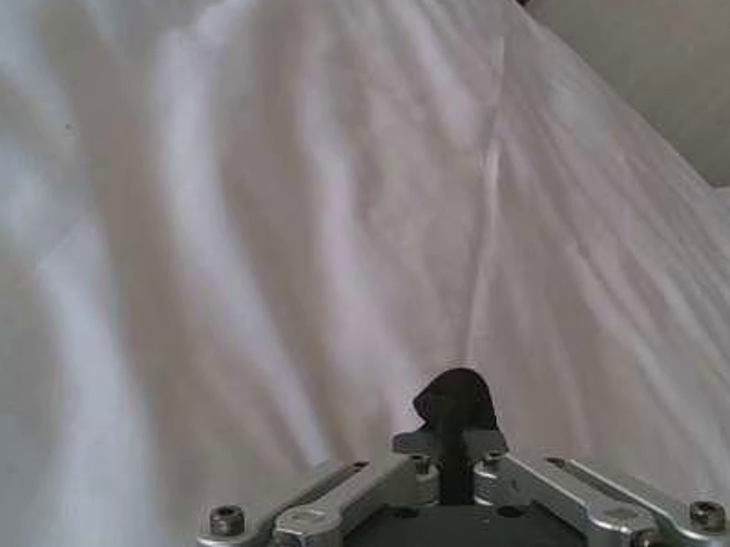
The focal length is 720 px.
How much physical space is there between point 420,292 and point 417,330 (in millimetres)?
27

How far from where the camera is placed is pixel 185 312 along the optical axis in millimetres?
239

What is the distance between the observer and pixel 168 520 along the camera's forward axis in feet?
0.603

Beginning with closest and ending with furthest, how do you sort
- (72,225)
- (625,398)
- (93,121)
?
(72,225), (93,121), (625,398)

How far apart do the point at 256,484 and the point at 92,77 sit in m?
0.183

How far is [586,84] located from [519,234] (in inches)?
27.41

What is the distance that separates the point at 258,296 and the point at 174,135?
0.084 metres

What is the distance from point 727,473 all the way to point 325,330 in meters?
0.289

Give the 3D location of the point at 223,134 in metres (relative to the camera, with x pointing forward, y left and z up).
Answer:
(0.329, 0.063, 0.063)

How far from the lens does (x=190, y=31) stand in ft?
1.248

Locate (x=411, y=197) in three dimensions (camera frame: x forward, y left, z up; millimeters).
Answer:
(402, -26, 42)

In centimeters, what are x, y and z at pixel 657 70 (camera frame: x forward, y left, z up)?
(316.5, -131.7, 91.5)

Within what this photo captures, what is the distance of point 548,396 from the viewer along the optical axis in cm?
35.1

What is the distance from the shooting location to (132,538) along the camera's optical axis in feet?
0.575

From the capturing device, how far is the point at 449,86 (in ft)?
1.967

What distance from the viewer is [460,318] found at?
0.342 meters

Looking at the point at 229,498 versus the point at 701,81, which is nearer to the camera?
the point at 229,498

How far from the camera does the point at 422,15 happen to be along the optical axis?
713 millimetres

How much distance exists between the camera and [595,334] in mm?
449

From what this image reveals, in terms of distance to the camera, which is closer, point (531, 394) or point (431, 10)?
point (531, 394)

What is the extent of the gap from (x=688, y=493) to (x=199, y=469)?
0.302 m

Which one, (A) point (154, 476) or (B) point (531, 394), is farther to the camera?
(B) point (531, 394)

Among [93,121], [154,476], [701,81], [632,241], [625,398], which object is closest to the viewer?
[154,476]
